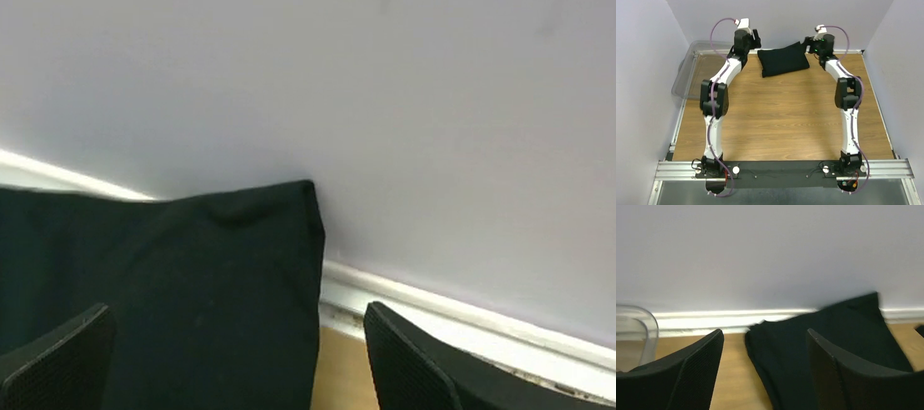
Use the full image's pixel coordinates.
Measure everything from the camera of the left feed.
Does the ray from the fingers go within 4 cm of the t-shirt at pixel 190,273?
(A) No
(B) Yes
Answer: (A)
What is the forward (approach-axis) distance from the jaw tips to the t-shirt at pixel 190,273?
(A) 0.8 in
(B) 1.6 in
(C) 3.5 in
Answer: (C)
